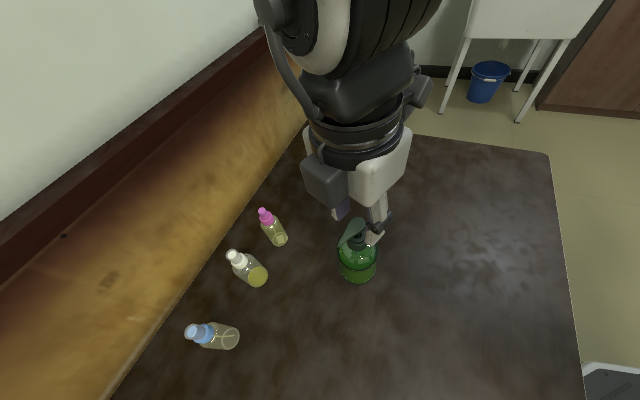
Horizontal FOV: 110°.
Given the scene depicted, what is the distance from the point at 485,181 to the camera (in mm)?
478

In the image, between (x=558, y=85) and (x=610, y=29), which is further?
(x=558, y=85)

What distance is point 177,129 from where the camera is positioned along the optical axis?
1.182 ft

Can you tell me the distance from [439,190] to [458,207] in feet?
0.168

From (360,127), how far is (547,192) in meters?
0.529

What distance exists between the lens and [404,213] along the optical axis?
1.509 feet

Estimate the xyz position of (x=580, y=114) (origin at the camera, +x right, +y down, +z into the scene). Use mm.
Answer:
(1812, -595, 1561)

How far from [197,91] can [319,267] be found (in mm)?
372

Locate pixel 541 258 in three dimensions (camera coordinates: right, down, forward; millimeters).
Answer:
(371, 98, 376)

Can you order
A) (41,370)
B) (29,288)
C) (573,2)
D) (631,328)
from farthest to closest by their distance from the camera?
(573,2)
(631,328)
(41,370)
(29,288)

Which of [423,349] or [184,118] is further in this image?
[184,118]

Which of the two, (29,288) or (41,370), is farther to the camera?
(41,370)

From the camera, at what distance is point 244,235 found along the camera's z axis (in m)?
0.482

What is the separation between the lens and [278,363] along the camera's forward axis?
34.1 centimetres

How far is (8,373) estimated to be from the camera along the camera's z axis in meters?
0.252

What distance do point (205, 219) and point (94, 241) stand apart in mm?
168

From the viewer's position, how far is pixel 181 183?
1.269 feet

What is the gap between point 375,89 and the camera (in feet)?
0.405

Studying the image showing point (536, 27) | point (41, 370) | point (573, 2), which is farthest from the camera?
point (536, 27)

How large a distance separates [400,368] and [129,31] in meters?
0.603

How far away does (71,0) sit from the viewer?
10.07 inches

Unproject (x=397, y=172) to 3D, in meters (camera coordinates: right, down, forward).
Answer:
(0.062, -0.022, 0.180)

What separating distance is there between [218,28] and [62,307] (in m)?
0.500
